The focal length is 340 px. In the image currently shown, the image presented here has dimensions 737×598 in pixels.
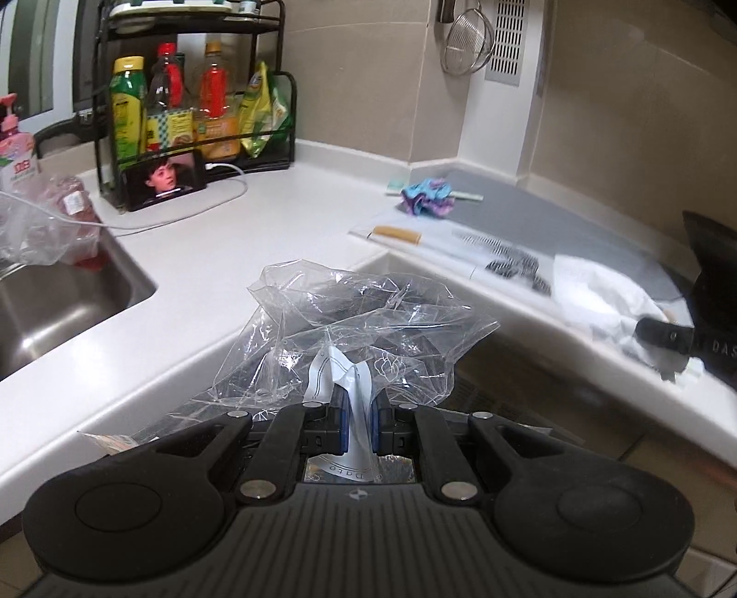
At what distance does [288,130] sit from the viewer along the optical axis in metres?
0.675

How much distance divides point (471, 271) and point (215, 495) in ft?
1.179

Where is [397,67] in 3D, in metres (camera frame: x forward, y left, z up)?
(0.509, -0.065, 0.433)

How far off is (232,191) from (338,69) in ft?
1.088

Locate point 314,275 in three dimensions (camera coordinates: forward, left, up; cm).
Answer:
(18.0, 2.5, 1.6)

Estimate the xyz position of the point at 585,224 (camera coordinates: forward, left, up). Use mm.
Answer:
(614, -487, 179)

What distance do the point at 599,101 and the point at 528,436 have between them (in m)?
0.901

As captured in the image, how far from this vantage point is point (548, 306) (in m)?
0.330

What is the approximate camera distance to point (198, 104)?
0.517 m

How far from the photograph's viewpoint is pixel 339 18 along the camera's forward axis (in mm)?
512

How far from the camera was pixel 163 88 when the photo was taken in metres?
0.438

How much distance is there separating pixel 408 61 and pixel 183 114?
415 mm

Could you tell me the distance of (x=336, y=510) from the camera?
5.4 centimetres

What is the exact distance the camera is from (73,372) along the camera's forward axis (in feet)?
0.663

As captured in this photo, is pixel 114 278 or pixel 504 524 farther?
pixel 114 278

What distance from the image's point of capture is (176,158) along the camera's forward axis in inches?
20.03

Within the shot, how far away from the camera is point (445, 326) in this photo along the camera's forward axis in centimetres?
17.0

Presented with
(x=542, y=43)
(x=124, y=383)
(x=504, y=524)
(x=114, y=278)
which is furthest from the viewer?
(x=542, y=43)

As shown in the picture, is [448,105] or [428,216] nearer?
[428,216]

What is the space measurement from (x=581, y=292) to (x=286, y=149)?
65.9cm

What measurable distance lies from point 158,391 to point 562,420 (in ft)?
1.438

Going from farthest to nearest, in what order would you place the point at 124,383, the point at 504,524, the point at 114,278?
the point at 114,278, the point at 124,383, the point at 504,524

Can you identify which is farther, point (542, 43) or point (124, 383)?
point (542, 43)
